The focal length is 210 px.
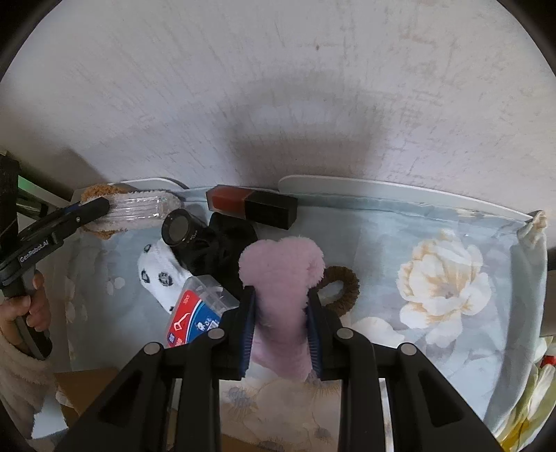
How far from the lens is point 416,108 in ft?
0.26

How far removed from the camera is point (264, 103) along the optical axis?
107 mm

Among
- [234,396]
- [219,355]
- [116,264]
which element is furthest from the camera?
[116,264]

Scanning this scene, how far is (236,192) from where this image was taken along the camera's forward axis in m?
0.17

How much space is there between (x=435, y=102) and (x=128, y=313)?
32.5 cm

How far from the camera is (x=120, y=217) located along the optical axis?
0.17 metres

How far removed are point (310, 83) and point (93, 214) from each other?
0.20 meters

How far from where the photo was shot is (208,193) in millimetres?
170

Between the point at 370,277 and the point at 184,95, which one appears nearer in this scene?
the point at 184,95

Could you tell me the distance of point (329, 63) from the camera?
0.07 metres

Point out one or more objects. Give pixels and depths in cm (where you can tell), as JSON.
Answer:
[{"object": "pale blue floral cloth", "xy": [445, 278], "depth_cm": 13.4}, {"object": "white counter", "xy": [400, 190]}, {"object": "brown hair tie", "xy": [342, 289]}]

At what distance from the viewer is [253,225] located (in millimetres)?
176

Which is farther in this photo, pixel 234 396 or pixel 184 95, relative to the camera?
pixel 234 396

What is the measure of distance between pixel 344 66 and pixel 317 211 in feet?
0.38

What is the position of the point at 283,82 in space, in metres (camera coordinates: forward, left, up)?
(0.090, -0.004, 0.079)

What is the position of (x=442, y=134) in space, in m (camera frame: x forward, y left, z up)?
(0.089, -0.102, 0.062)

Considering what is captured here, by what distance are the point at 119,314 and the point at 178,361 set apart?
21.6 cm

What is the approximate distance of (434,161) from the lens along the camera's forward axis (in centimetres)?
11.2
